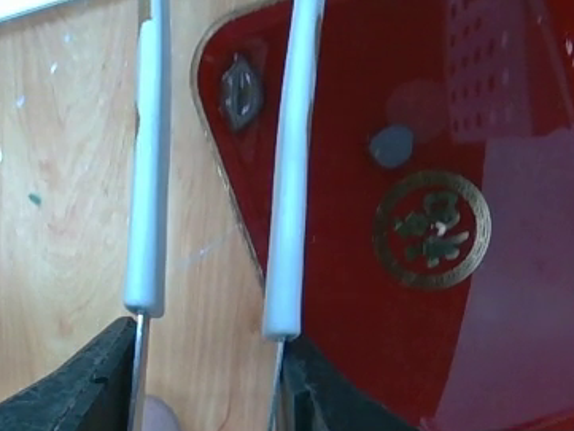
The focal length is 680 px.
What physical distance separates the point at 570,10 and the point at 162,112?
0.243 meters

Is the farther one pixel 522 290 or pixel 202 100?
pixel 522 290

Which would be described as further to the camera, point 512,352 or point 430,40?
point 512,352

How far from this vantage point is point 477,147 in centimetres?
31.9

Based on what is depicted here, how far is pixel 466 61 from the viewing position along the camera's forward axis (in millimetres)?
313

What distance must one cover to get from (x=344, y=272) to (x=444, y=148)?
0.072m

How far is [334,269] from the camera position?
12.59 inches

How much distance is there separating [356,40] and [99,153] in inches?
4.92

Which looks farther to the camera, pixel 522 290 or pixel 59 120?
pixel 522 290

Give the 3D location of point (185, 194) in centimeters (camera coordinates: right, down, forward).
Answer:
(-4.7, -0.9, 31.2)

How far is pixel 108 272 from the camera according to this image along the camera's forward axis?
0.313 meters

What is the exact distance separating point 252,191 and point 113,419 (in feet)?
0.650

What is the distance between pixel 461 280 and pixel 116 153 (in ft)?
0.560

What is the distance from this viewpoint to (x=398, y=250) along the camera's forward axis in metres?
0.322

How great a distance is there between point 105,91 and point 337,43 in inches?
4.12

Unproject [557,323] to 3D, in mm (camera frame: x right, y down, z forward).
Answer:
(129, 52, 334)

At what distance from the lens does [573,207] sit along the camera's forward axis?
32.7cm

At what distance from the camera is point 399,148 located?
12.22 inches

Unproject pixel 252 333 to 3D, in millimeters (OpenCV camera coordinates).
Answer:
(-17, 56, 323)

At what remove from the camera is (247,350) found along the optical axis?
0.324 meters

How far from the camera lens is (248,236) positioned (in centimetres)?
31.3
